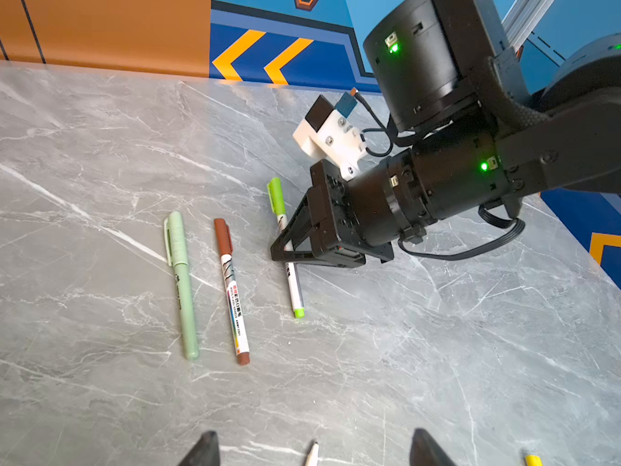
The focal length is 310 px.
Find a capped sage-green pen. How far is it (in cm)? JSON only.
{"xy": [182, 287], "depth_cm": 26.6}
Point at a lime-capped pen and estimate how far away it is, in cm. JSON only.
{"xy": [294, 287], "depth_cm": 30.3}
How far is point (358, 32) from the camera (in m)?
0.52
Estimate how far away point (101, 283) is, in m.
0.26
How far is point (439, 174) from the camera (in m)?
0.20
